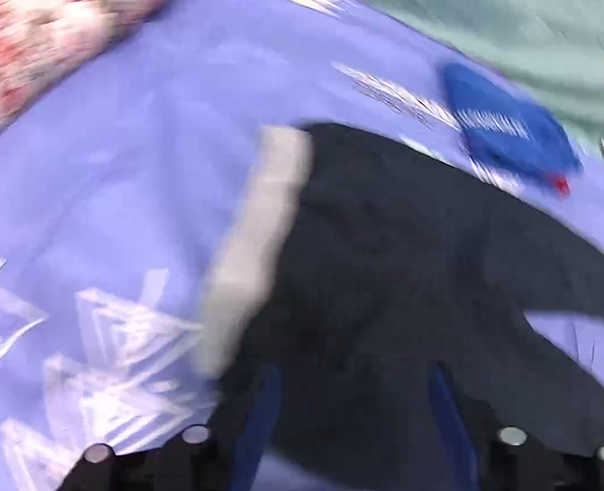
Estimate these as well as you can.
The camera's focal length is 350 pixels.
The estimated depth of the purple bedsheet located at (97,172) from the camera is 241 mm.
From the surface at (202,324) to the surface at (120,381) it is 65 mm.
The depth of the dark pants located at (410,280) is 264 mm.
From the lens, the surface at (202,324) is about 212 mm away.
